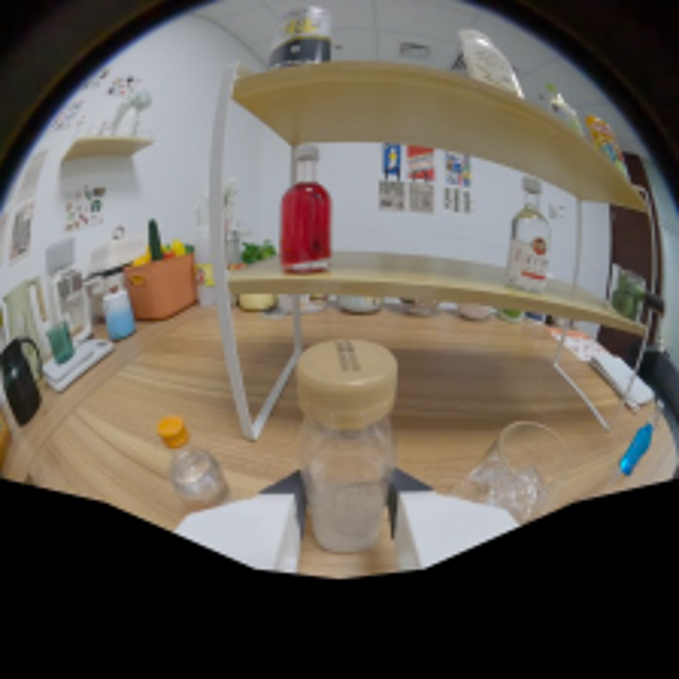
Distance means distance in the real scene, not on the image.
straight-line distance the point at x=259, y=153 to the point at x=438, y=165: 1371 mm.
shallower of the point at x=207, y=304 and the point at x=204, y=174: The point at x=207, y=304.
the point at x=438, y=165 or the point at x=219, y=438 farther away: The point at x=438, y=165.
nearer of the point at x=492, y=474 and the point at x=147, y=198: The point at x=492, y=474.
